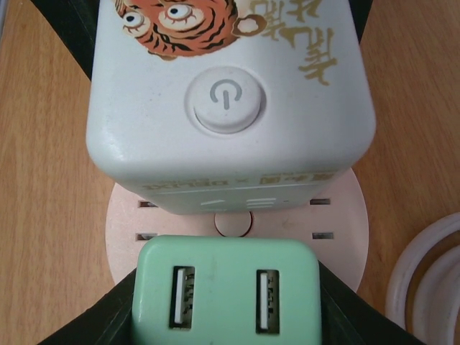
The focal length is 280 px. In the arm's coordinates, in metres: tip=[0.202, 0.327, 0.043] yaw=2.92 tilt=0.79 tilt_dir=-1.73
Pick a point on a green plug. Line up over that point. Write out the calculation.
Green plug: at (225, 287)
Where the gripper would land: (229, 270)
Error right in the image: about 0.002 m
Error up in the image: about -0.004 m
Image right, in the arm's axes = (cos(yaw), sin(yaw)) = (cos(2.92), sin(2.92)) = (-0.976, 0.220)
Image up, in the arm's axes = (-sin(yaw), cos(yaw)) = (-0.220, -0.976)
Move = error right * image right + error up * image up = 0.002 * (-0.976, 0.220) + (-0.004) * (-0.220, -0.976) = (-0.001, 0.004) m
Goal = tip + move = (0.202, 0.327) + (-0.001, 0.004) = (0.201, 0.331) m
Distance to move = sqrt((-0.001)^2 + 0.004^2) = 0.004 m
Lined up before moving (within 0.02 m)? 0.004 < 0.02, so yes
